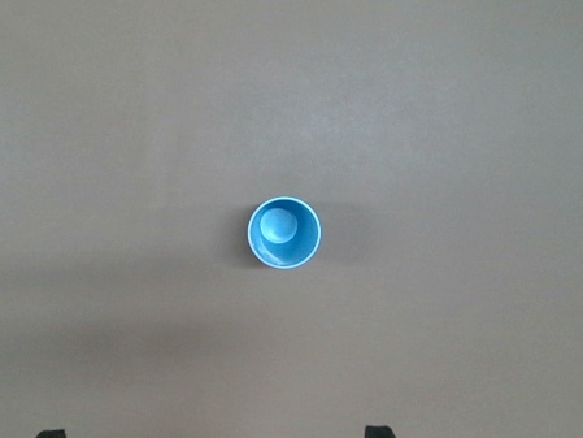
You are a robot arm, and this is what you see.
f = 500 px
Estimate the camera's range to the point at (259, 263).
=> 65.4 cm
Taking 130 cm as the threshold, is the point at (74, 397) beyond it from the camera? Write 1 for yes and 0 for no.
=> 0
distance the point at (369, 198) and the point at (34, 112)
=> 44.0 cm
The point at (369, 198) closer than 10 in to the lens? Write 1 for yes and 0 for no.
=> 0
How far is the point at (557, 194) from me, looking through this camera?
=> 67.1 cm
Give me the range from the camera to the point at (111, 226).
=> 63.7 cm
